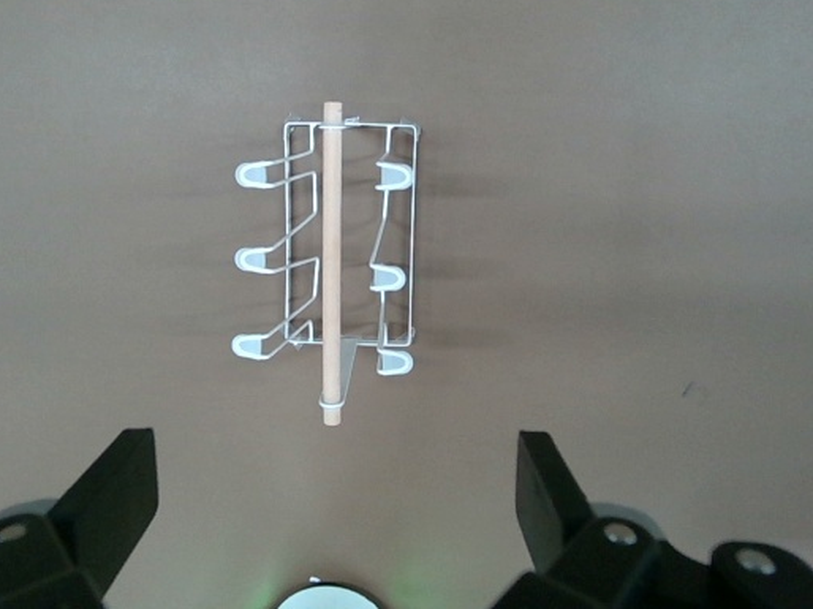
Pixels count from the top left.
Which way must you shift to be aligned with the cup holder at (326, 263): left or right? Tell me briefly. My answer: left.
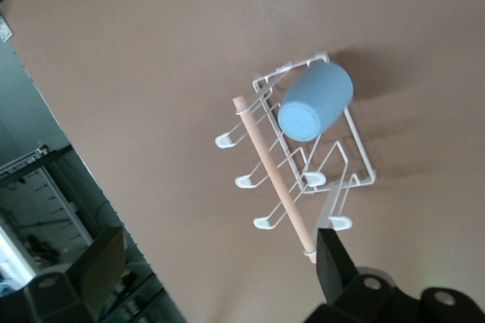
Which way must you shift to be aligned with the holder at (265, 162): left or right? Tell me briefly. My answer: right.
